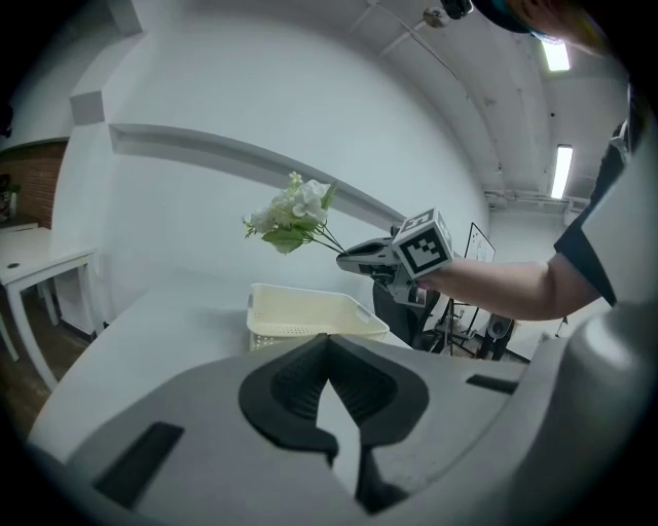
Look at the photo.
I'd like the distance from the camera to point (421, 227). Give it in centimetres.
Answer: 18.1 cm.
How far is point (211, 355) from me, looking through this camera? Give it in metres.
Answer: 0.281 m.
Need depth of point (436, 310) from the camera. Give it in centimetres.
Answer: 226.8 cm.
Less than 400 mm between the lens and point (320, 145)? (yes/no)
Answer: No.
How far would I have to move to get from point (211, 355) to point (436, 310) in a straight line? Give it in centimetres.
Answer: 296.1 cm.
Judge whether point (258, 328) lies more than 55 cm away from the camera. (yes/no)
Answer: No.
